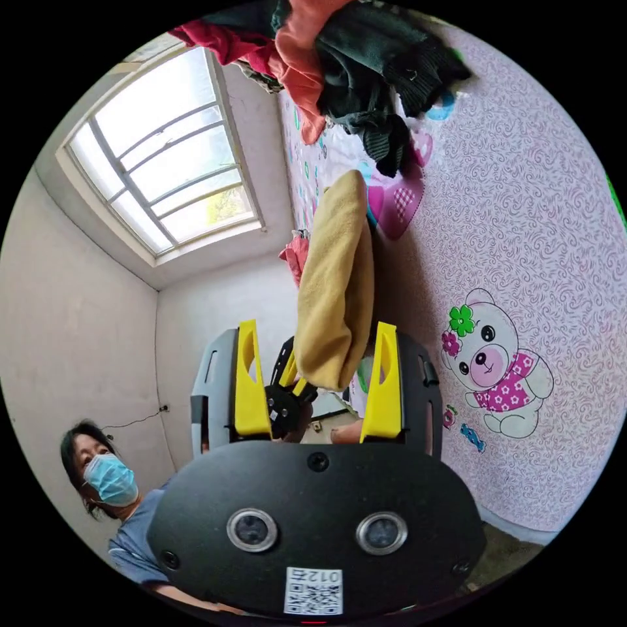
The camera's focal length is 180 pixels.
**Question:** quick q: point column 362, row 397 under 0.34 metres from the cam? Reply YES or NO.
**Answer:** NO

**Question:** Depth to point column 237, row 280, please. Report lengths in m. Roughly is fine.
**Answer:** 3.3 metres

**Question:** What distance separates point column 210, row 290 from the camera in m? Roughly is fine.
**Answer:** 3.3 metres

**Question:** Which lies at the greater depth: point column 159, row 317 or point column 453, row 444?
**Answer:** Point column 159, row 317

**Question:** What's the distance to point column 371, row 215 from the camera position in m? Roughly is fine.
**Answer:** 0.4 metres

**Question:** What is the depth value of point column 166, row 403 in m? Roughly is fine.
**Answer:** 2.6 metres

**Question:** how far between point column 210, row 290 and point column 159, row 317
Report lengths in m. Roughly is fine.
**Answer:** 1.4 metres

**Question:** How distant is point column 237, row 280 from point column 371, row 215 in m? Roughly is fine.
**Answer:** 3.4 metres

